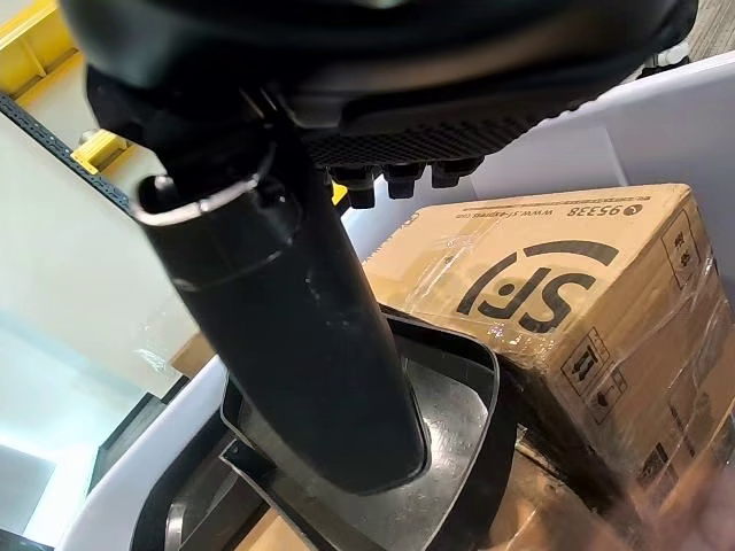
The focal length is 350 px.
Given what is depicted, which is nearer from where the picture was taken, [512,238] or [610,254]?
[610,254]

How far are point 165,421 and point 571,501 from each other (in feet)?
1.16

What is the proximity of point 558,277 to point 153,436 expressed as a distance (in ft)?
1.27

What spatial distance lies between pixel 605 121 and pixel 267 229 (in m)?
0.23

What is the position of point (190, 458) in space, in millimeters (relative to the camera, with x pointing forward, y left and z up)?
(361, 181, -179)

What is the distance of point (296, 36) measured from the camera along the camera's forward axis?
43mm

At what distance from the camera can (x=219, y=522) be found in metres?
0.28

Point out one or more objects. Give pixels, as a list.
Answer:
- cardboard box (551, 288)

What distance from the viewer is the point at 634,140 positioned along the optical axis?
19.4 centimetres

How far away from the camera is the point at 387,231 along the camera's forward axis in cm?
39.2

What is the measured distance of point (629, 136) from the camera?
0.639ft

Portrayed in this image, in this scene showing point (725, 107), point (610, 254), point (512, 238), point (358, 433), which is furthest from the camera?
point (512, 238)

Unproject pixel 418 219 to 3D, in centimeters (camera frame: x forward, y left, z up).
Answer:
(37.9, -5.8, 7.2)

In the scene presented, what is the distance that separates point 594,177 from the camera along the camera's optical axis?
0.23 m

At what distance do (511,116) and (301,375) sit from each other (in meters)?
0.06

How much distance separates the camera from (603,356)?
0.19 meters

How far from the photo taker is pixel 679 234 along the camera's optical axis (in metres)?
0.20

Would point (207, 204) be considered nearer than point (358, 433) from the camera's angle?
Yes
